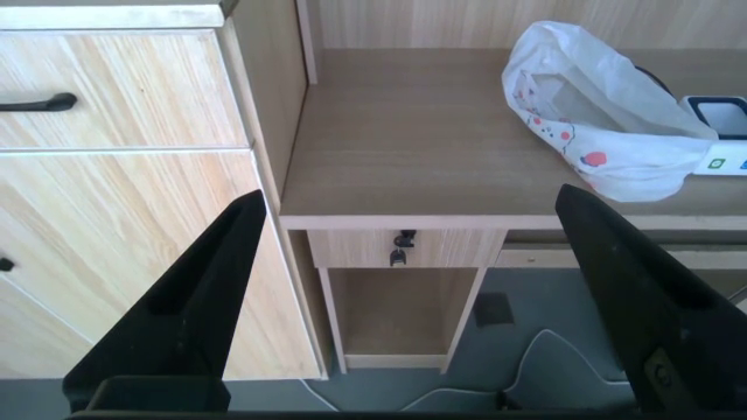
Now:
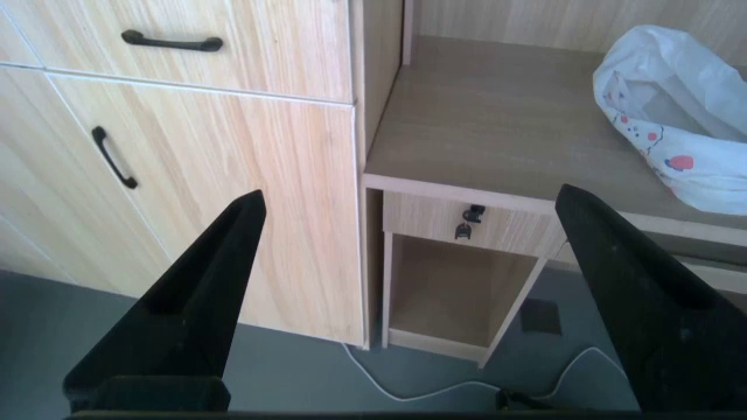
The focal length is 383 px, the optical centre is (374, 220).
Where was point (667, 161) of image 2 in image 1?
[582, 159]
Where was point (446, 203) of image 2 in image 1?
[375, 233]
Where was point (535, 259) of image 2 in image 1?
[475, 269]
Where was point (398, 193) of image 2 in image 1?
[323, 230]
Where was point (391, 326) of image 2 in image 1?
[346, 352]
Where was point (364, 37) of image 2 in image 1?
[247, 74]
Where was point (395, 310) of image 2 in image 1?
[346, 338]
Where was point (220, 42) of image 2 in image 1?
[72, 98]
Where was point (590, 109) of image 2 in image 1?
[503, 110]
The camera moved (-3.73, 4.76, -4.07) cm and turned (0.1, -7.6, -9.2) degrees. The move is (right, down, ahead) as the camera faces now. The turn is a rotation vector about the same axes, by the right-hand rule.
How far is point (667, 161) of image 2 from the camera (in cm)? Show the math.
In image 1: (582, 159)
Lens distortion: small
With the camera's turn undone = (582, 159) rotated by (-0.1, 7.6, 9.2) degrees = (661, 196)
Disparity in y = 196 − 161 = 35 px
Pixels from centre = 196 − 220 = -24 px
Depth = (focal length × move down − pixels from centre × move ahead) / disparity = (383 × 4.76 − (-24) × (-4.07)) / 35 = (1823.08 − 97.68) / 35 = 1725.4 / 35 = 49.3 cm
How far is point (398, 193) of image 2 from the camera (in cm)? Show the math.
In image 1: (323, 230)
Lens distortion: small
With the camera's turn undone = (323, 230) rotated by (-0.1, 7.6, 9.2) degrees = (373, 226)
Disparity in y = 226 − 193 = 33 px
Pixels from centre = 226 − 220 = 6 px
Depth = (focal length × move down − pixels from centre × move ahead) / disparity = (383 × 4.76 − 6 × (-4.07)) / 33 = (1823.08 − (-24.42)) / 33 = 1847.5 / 33 = 56.0 cm
